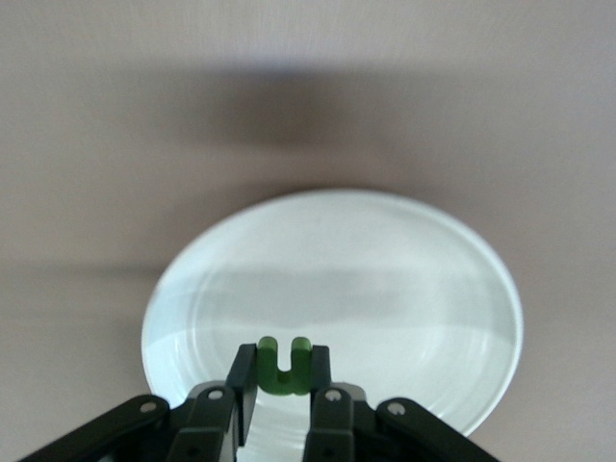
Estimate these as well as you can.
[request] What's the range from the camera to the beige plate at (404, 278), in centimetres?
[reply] 20.0 centimetres
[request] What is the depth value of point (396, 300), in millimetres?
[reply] 206 millimetres
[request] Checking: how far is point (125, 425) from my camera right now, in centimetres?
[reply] 10.2 centimetres
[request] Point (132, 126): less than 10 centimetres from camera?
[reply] nope
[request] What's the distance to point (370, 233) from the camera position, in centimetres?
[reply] 18.6 centimetres
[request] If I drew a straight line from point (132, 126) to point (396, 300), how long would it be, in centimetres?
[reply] 15.9 centimetres
